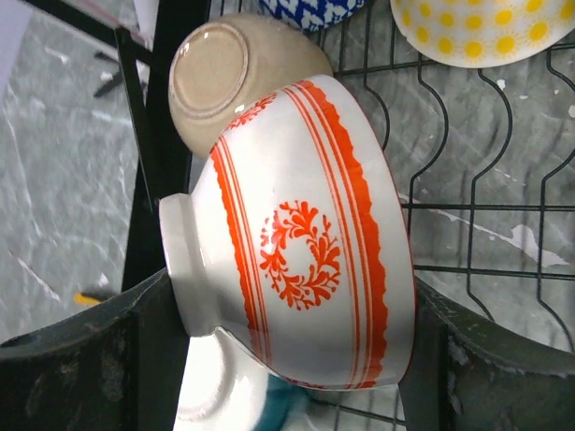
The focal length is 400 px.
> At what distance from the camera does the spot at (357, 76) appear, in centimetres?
29.2 centimetres
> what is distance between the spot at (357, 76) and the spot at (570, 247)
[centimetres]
17.8 centimetres
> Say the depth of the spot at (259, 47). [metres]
0.233 metres
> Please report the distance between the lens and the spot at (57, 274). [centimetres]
42.3 centimetres
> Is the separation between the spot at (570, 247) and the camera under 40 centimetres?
yep
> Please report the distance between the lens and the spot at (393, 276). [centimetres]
9.6 centimetres
